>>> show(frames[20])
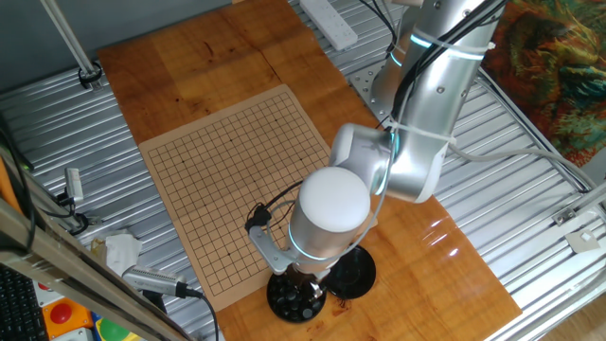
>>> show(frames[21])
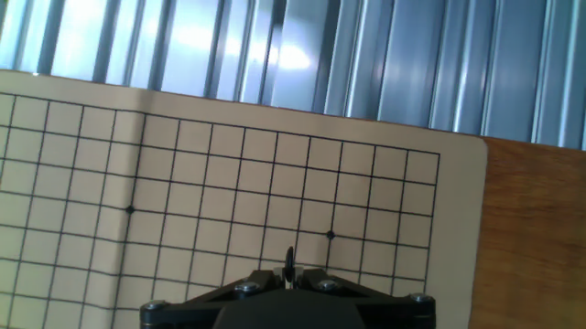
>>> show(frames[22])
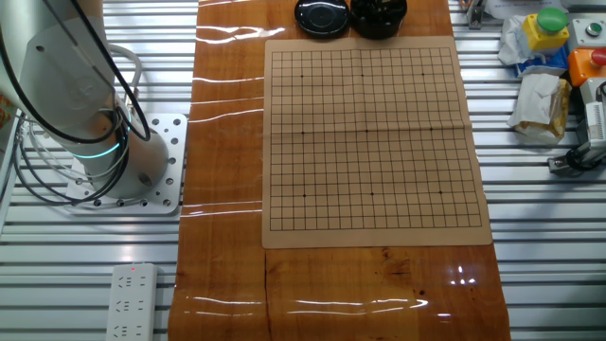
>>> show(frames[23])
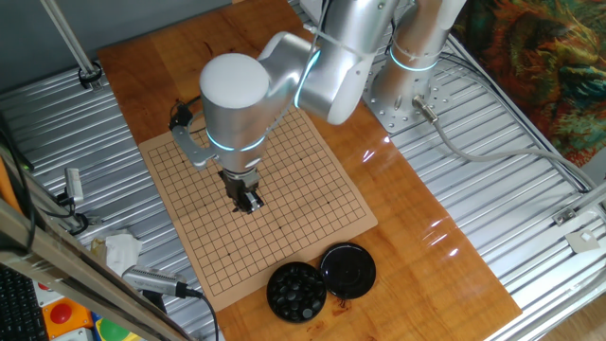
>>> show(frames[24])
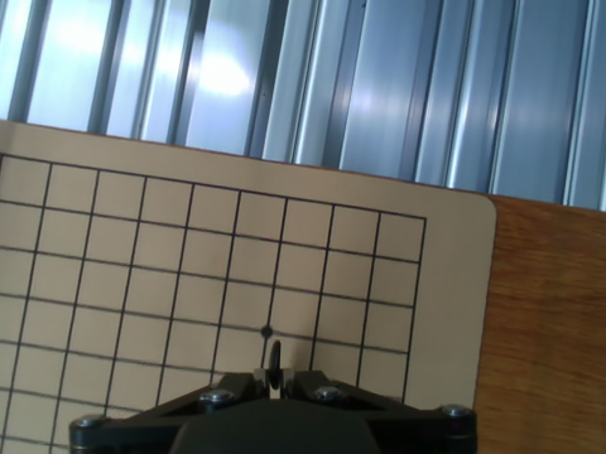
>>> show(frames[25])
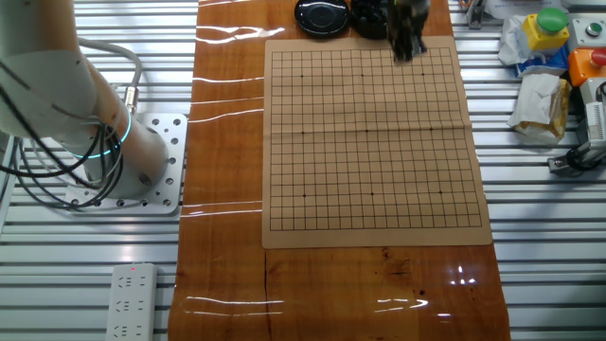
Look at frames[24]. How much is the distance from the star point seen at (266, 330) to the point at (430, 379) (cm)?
8.5 cm or so.

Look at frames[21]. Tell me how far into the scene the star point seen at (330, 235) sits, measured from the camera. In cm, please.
Estimated at 29.5 cm.

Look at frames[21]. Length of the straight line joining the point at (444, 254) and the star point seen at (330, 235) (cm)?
It's about 8.3 cm.

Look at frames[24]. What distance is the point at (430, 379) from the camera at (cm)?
Depth: 28.6 cm.

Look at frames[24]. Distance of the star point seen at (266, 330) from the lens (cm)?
28.2 cm.

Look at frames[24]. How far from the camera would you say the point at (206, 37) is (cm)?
It's 29.5 cm away.

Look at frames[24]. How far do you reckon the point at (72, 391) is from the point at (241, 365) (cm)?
It's about 8.2 cm.

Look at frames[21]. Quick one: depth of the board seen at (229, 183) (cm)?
Approximately 29.5 cm.

